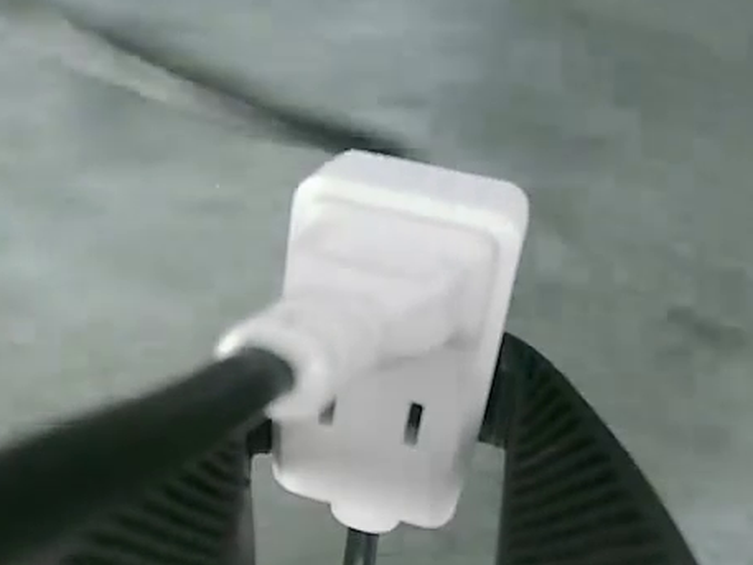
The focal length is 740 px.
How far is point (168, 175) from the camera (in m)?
0.182
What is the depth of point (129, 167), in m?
0.181
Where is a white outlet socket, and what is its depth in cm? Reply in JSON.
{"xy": [401, 340], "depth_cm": 10.5}
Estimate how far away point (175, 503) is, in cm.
8.6
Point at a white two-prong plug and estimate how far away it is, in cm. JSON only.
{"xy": [355, 315], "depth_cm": 9.9}
